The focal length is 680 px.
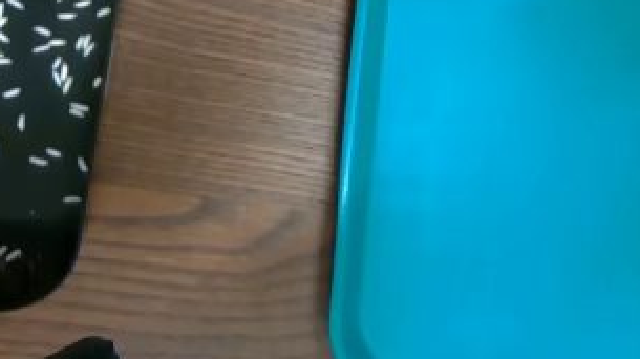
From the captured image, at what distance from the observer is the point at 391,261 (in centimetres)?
32.2

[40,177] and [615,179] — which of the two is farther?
[615,179]

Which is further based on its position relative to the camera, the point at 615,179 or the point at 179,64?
the point at 615,179

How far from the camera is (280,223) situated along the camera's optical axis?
317 millimetres

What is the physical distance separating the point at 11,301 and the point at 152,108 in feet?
0.300

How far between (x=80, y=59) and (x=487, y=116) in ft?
0.592

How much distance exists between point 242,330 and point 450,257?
10.0cm

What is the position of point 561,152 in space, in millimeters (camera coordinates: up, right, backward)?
(13, 120, -326)

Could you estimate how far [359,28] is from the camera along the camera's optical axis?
30.2cm

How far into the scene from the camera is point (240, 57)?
31.0 centimetres

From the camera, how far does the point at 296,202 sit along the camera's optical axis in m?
0.317

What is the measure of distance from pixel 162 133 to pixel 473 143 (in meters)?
0.140

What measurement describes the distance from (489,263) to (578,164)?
0.067 meters

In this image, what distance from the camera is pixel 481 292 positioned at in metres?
0.327

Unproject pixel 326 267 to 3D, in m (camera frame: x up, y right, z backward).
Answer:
(-0.040, 0.004, -0.321)

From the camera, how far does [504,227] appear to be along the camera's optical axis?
12.82 inches

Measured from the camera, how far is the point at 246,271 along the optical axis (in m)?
0.318

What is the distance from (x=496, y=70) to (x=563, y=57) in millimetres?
36

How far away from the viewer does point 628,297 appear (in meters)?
0.334

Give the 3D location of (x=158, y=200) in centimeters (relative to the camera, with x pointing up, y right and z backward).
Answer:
(-0.8, -6.7, -31.2)
